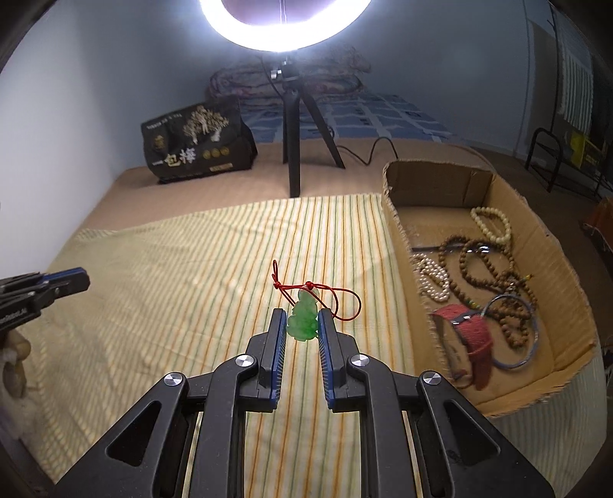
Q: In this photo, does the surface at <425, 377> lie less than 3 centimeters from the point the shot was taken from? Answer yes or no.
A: no
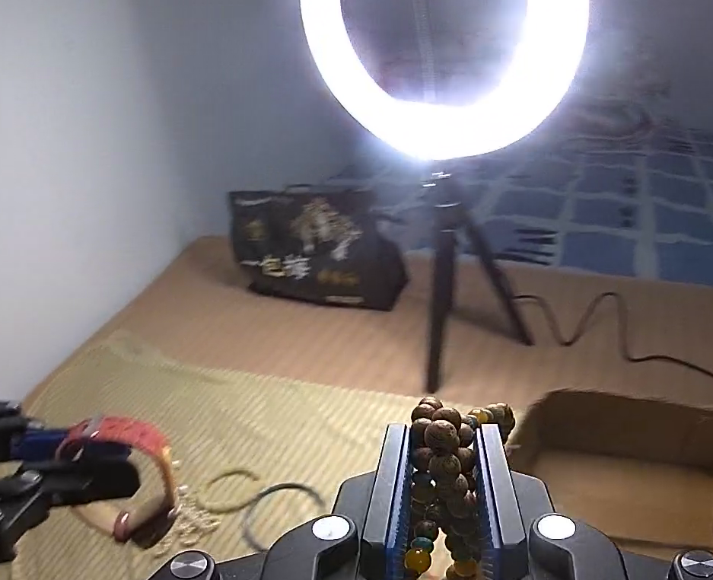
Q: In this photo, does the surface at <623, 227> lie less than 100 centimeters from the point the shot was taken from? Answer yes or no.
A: yes
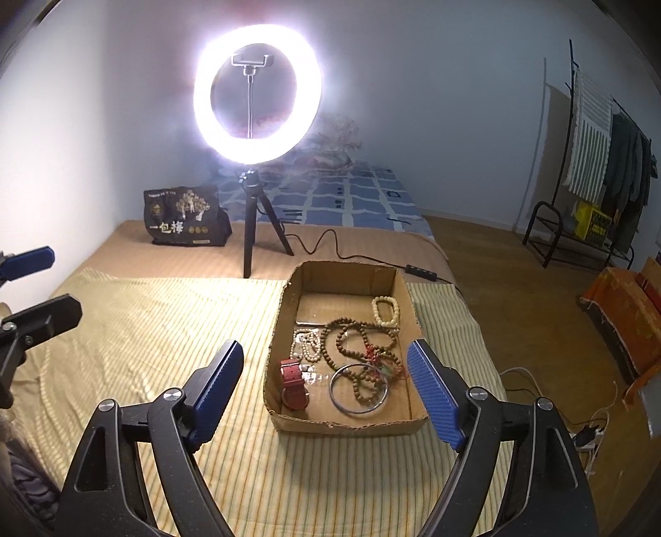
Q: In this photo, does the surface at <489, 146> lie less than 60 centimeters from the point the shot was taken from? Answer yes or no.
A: no
